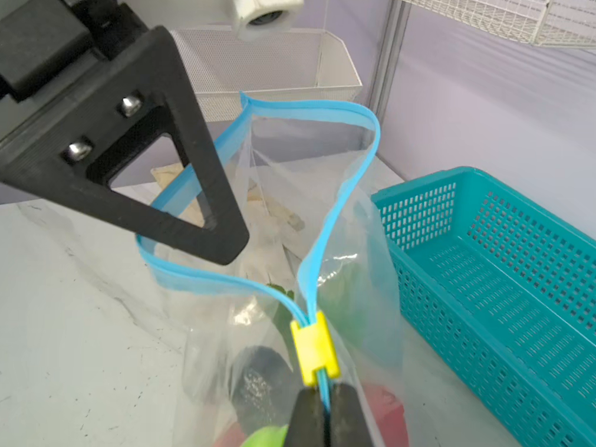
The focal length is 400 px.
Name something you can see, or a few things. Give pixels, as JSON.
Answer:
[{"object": "yellow slider", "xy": [315, 347]}, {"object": "zipper", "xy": [366, 157]}]

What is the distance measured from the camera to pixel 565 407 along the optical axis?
1.041 feet

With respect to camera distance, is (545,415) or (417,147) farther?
(417,147)

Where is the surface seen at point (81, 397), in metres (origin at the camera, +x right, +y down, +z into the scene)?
(-0.199, 0.148, 0.398)

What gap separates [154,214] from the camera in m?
0.139

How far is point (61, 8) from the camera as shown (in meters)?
0.116

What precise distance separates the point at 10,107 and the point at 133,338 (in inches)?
14.71

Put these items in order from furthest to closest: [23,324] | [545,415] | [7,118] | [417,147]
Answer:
[417,147], [23,324], [545,415], [7,118]

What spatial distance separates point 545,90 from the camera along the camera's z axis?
1.690ft

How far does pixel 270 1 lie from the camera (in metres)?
0.168

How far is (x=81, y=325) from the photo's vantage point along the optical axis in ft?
1.489

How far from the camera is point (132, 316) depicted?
18.45 inches

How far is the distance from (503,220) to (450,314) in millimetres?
258

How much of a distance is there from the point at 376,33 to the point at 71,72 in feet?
2.394

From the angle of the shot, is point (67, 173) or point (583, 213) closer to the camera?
point (67, 173)

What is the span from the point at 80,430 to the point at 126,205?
326mm

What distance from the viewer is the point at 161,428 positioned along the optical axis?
1.261 ft

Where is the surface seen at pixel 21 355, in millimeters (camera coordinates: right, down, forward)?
(-270, 119, 422)
